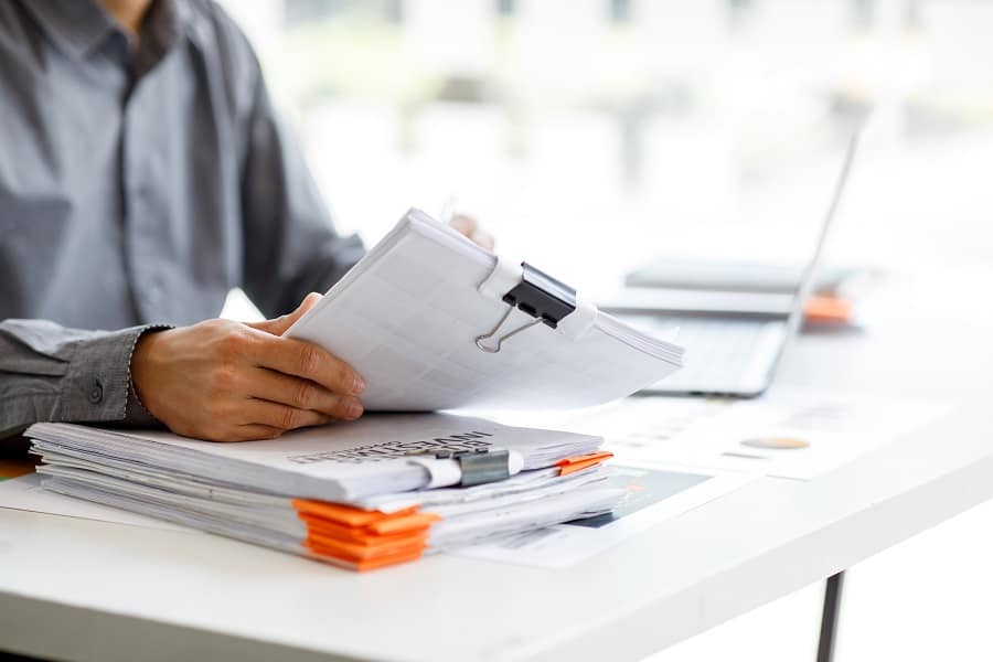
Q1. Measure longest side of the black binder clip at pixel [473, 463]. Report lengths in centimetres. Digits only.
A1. 7

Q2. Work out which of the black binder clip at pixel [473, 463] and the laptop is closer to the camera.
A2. black binder clip

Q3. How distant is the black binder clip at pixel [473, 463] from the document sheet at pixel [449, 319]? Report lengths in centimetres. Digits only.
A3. 11

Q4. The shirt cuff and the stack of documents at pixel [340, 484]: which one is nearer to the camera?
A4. stack of documents

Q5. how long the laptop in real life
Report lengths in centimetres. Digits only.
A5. 33

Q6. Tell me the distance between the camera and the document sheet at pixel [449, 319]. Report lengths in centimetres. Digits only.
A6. 129

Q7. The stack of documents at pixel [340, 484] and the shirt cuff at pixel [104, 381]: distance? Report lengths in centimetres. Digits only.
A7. 29

